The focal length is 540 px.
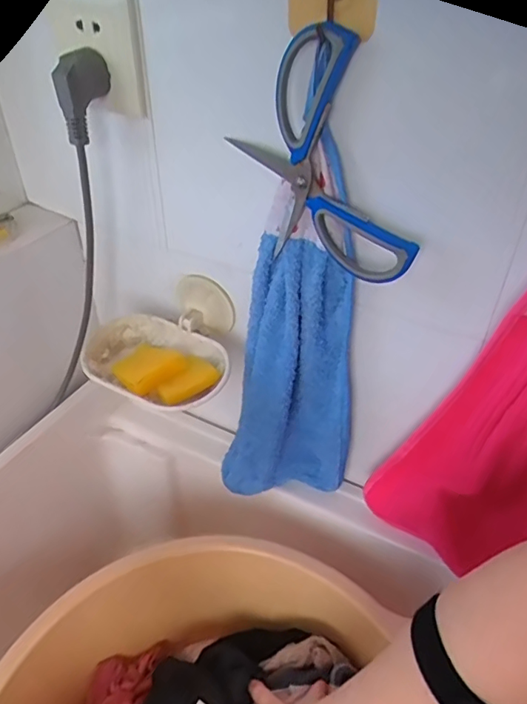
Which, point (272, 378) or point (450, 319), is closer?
point (450, 319)

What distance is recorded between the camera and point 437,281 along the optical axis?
0.399 meters

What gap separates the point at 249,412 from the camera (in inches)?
20.62

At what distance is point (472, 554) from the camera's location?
486 millimetres

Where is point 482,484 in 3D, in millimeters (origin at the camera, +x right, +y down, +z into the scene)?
(187, 113, 457)

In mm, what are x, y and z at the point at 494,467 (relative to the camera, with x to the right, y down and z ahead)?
(193, 96, 446)

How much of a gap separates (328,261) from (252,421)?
0.599 feet

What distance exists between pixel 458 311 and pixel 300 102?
19.3 centimetres

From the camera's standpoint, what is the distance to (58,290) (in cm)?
59.1

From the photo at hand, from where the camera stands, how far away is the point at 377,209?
508 millimetres

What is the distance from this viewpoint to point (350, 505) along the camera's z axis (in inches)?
22.38

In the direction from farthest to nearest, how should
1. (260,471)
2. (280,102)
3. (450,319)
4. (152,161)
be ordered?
1. (260,471)
2. (152,161)
3. (450,319)
4. (280,102)

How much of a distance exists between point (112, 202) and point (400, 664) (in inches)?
17.99

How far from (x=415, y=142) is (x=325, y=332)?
0.557 feet

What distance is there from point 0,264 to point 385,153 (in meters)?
0.386

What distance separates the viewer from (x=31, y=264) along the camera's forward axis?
1.835ft

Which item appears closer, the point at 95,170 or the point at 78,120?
the point at 78,120

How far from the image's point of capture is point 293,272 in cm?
43.6

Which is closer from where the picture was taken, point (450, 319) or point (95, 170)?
point (450, 319)

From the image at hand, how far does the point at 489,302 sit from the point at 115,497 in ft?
1.749

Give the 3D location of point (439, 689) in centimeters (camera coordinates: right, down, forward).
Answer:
(9.8, 18.9, 30.0)

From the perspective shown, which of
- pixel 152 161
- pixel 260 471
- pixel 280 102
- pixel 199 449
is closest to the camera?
pixel 280 102

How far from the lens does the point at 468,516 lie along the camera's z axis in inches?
18.70
